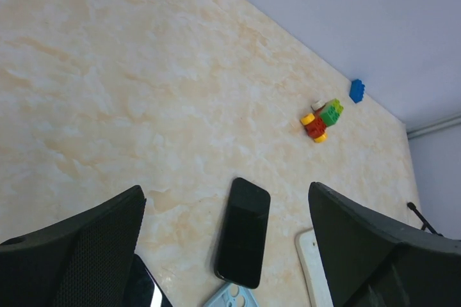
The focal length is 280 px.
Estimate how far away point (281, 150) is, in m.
0.500
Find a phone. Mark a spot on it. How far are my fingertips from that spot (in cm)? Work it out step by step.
Where the fingertips would meet: at (227, 189), depth ≈ 14.9 cm
Phone: at (242, 238), depth ≈ 37.8 cm
Forward = object depth - fingertip depth = 37.8 - 14.9 = 22.9 cm
Right of the fingertips ≈ 2.0 cm
Down from the fingertips ≈ 9.7 cm
Straight-line distance = √(forward² + right² + down²) = √(22.9² + 2.0² + 9.7²) = 24.9 cm
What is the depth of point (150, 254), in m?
0.316
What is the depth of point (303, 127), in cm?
56.2
